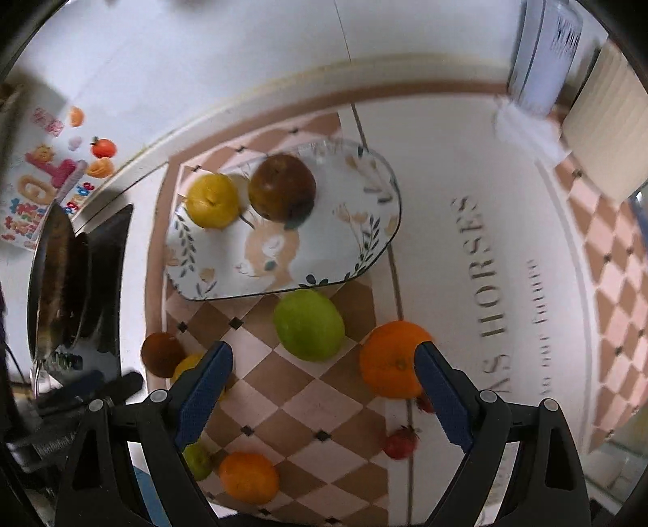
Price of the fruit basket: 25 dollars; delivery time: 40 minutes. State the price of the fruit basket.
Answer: 25 dollars
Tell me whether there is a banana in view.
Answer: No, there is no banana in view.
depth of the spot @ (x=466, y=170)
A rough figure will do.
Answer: 229 mm
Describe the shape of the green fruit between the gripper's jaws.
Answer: It is round.
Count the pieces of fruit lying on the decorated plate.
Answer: Two pieces
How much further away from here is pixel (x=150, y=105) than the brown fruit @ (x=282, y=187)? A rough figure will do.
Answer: 41 mm
